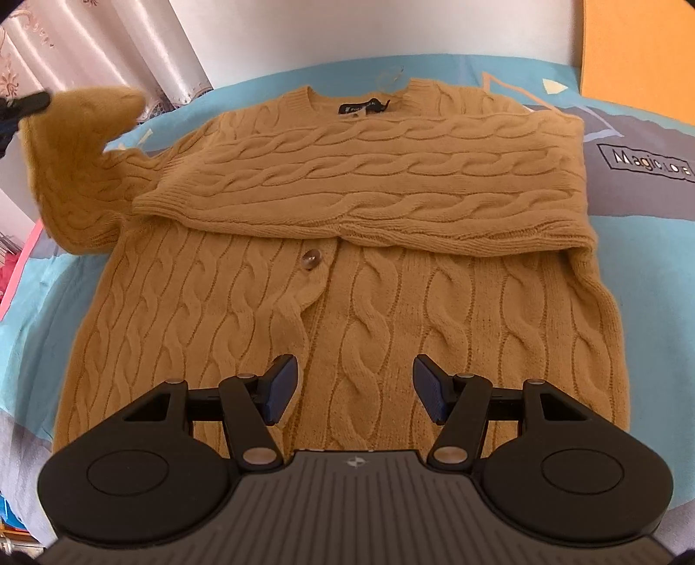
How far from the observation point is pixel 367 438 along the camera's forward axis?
0.181 metres

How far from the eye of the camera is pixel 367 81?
14.53 inches

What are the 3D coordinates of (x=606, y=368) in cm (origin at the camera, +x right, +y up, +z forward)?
(17.2, -5.4, 16.8)

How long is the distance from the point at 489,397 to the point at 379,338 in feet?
0.419

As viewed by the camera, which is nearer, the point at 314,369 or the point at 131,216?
the point at 314,369

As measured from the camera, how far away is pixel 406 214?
227mm

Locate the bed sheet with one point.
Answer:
[26,278]

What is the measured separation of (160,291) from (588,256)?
0.344 metres

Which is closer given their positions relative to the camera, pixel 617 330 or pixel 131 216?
pixel 617 330

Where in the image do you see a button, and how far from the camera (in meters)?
[309,260], 0.236 meters

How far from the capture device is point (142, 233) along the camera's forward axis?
0.280m

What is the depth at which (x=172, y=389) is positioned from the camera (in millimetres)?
79

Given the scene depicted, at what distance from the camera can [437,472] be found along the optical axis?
5.4 cm

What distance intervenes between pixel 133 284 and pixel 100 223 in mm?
109

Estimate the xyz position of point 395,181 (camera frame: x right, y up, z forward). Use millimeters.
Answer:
(31, 83, 240)

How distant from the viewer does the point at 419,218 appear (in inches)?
8.86

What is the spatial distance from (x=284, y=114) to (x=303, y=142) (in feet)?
0.272

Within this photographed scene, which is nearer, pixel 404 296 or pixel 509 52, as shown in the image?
pixel 404 296

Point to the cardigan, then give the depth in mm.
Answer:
[348,270], 233 mm

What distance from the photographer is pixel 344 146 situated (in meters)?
0.266
